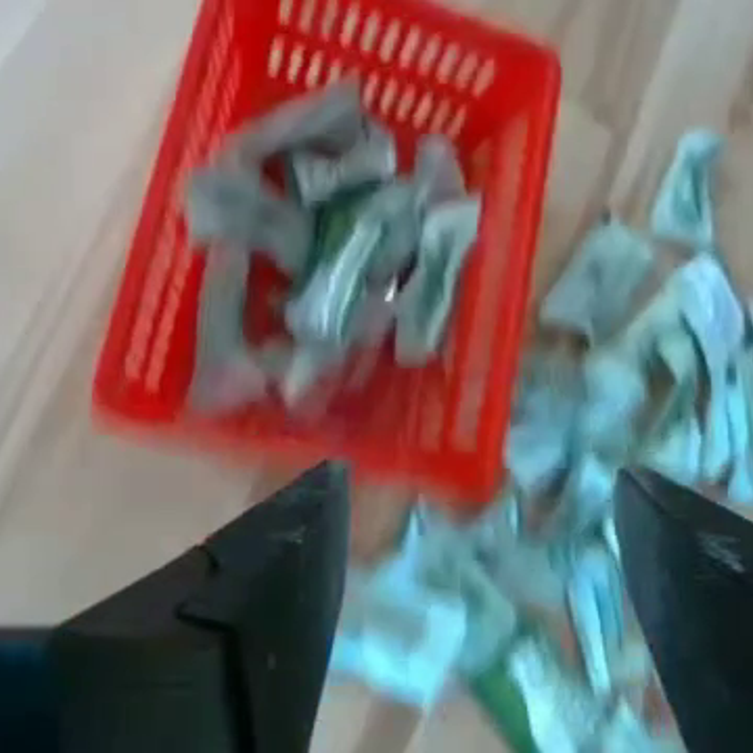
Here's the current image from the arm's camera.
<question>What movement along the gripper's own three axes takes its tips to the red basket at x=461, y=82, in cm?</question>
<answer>Using the gripper's own axes, the move from the fingertips to the red basket is 0.0 cm left, 7.4 cm up and 16.9 cm forward.</answer>
